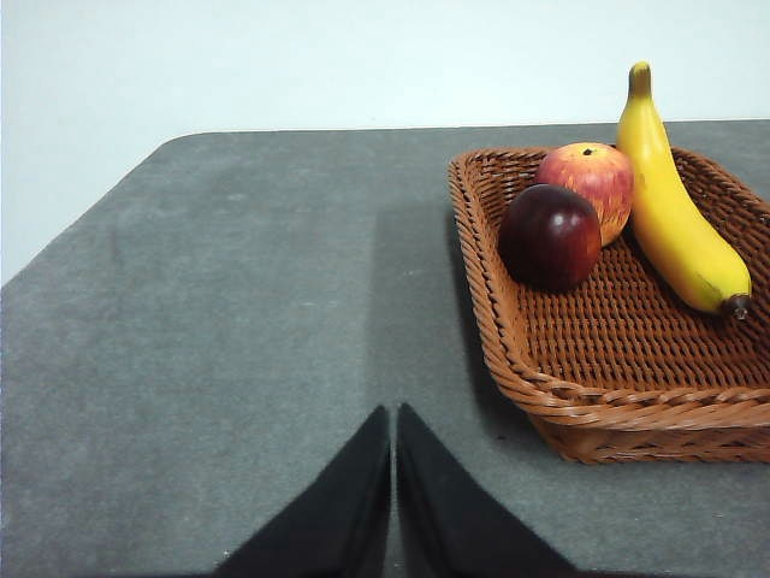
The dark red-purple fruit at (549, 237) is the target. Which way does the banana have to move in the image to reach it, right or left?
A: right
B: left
B
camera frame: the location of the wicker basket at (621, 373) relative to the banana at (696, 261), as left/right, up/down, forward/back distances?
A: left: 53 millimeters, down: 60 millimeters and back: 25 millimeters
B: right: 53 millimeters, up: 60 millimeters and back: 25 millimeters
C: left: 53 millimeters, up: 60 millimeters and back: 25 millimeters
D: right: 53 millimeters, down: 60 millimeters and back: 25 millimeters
A
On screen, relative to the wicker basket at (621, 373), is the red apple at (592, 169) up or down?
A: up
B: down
A
